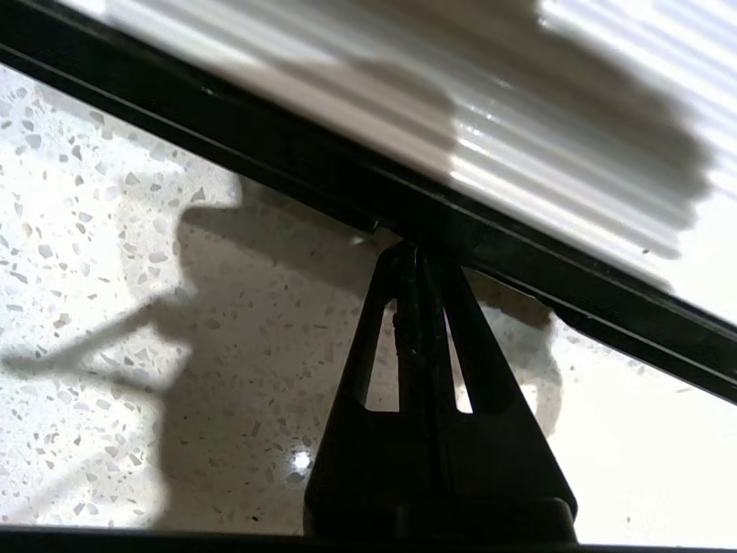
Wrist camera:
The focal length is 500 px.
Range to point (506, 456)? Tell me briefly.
It's about 7.7 centimeters away.
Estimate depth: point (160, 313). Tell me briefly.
15.9 centimeters from the camera.
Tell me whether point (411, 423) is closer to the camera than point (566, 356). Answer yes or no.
yes
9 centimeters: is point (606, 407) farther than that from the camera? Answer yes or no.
yes
